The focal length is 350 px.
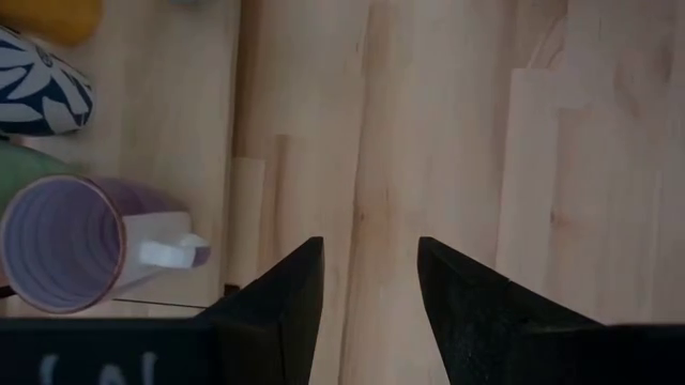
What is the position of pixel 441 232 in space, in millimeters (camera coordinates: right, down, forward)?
(92, 35, 331)

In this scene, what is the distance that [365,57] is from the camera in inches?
13.45

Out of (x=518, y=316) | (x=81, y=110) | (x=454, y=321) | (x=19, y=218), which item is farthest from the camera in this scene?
(x=81, y=110)

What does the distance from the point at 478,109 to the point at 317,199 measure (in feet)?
0.584

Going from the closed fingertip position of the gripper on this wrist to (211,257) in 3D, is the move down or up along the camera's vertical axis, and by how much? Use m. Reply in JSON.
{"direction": "down", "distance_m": 0.035}

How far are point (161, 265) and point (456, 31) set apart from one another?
325 millimetres

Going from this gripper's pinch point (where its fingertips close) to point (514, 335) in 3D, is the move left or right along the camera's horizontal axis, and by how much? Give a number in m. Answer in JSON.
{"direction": "right", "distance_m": 0.019}

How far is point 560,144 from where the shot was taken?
1.060 feet

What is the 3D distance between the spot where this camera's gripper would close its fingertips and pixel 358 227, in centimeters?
22.9

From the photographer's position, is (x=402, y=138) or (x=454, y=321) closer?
(x=454, y=321)

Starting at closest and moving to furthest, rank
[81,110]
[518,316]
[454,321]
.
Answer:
[518,316]
[454,321]
[81,110]

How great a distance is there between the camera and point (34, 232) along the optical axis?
0.225 meters

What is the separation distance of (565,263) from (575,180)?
7.8cm

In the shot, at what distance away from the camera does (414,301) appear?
332 millimetres

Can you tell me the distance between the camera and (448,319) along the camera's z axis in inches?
3.34

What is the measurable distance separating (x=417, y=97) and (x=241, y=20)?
19.7 centimetres

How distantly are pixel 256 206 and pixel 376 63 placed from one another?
0.185 m

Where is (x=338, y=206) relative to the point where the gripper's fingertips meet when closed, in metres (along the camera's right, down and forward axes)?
(-0.016, -0.008, 0.231)

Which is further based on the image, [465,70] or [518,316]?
[465,70]

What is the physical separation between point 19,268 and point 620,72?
0.500 m

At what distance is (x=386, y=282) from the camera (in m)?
0.334

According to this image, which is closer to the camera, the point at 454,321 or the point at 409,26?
the point at 454,321

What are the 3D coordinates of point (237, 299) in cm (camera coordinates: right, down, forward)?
(-2.1, 2.0, 6.7)

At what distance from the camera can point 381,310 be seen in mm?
334

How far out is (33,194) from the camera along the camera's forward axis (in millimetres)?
214

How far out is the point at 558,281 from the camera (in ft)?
1.051

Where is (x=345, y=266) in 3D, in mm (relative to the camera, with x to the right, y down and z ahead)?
(0, 69, 338)
